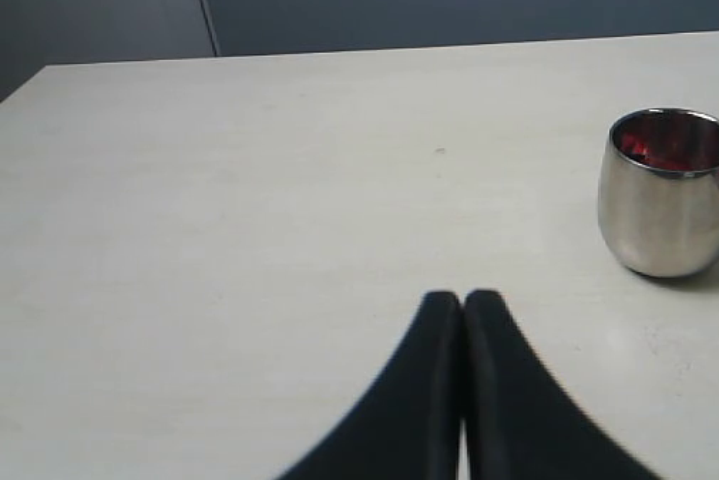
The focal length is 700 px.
(1) Is the gripper currently to the right of the cup, so that it must move left? Write 1 for yes and 0 for no.
Solution: 0
(2) How far to go forward till I'm level with the cup?
Solution: The approach depth from the fingertips to the cup is about 24.0 cm.
